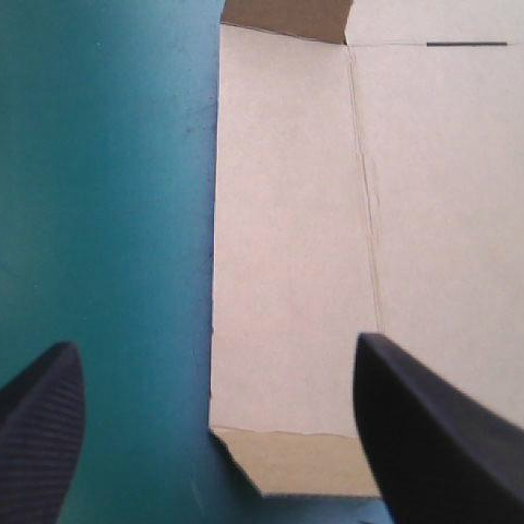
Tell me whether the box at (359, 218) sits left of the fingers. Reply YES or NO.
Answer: NO
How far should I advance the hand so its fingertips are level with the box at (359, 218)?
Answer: Approximately 22.4 cm
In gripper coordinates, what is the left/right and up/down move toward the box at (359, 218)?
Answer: 9.4 cm right, 4.1 cm down
